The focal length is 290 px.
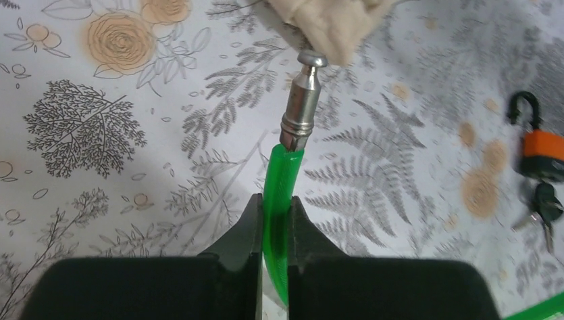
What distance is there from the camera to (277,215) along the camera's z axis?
116mm

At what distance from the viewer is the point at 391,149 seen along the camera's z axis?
23.9cm

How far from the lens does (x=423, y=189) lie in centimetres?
24.5

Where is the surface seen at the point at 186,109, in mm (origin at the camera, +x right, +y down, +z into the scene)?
(-63, -33, 192)

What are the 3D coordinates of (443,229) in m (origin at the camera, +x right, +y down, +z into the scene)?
(0.139, 0.060, 0.247)

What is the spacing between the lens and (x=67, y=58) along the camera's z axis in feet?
0.570

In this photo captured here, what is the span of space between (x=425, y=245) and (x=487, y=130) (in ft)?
0.428

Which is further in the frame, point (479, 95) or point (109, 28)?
point (479, 95)

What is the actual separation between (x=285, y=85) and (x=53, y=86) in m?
0.145

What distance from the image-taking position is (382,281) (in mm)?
32

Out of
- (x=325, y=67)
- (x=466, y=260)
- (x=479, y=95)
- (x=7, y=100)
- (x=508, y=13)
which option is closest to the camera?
(x=7, y=100)

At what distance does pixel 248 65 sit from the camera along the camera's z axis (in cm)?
20.8

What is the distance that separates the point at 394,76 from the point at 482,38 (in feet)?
0.395

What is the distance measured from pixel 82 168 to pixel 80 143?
15 millimetres

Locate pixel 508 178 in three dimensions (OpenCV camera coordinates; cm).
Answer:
(21.9, 1.8, 27.8)

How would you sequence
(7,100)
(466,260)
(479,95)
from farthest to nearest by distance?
(479,95) > (466,260) > (7,100)

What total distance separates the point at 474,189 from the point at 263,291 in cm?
26.5

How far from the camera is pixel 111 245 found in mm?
171

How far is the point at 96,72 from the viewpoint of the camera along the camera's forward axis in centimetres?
17.8

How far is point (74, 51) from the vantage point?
0.575ft

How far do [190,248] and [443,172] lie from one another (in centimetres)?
21.7

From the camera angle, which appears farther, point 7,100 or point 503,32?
point 503,32

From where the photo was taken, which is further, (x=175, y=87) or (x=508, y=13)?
(x=508, y=13)
